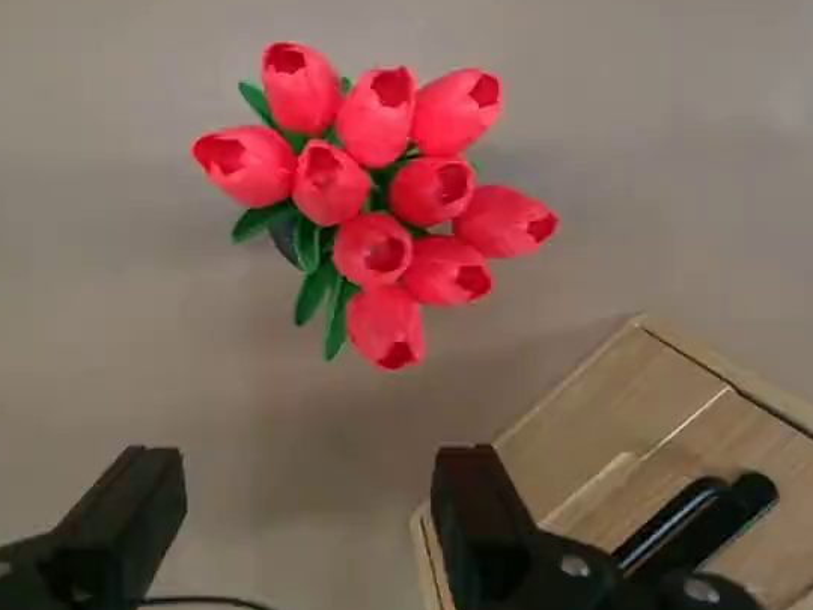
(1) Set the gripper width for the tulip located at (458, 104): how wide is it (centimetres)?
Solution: 4.1 cm or so.
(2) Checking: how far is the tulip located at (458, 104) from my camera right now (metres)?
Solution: Maybe 0.238 m.
